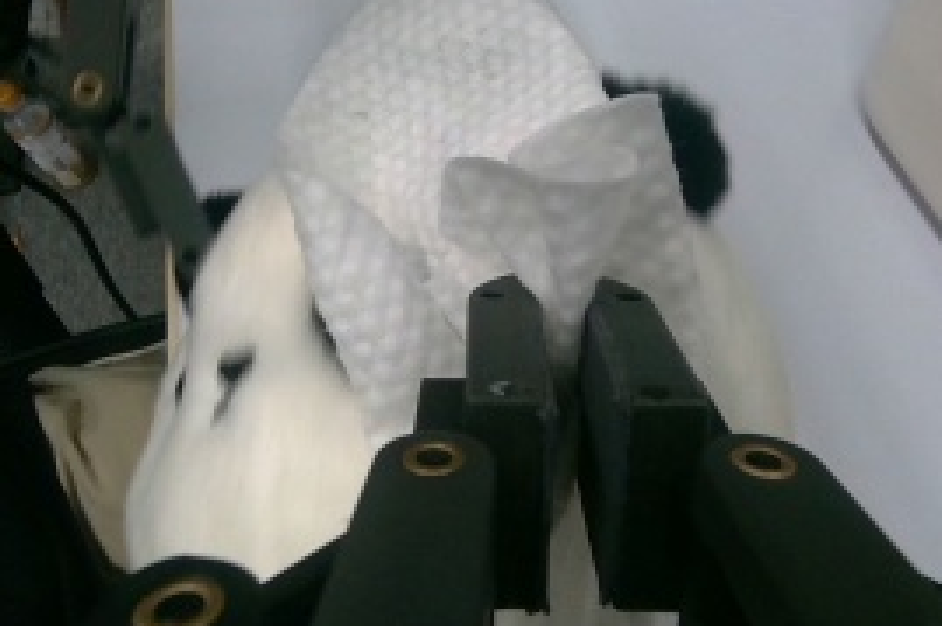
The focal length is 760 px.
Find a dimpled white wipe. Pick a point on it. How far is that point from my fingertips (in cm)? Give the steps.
Where the fingertips would meet: pixel (536, 324), depth ≈ 11.2 cm
Dimpled white wipe: pixel (474, 173), depth ≈ 10.8 cm
Ahead = object depth - fingertip depth = 10.8 - 11.2 = -0.4 cm
Right of the fingertips ≈ -0.9 cm
Down from the fingertips ≈ -2.2 cm
Total distance = sqrt(ahead^2 + right^2 + down^2) = sqrt((-0.4)^2 + (-0.9)^2 + (-2.2)^2) = 2.4 cm
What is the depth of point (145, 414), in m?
0.372
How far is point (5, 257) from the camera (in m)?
0.501
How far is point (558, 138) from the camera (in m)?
0.117
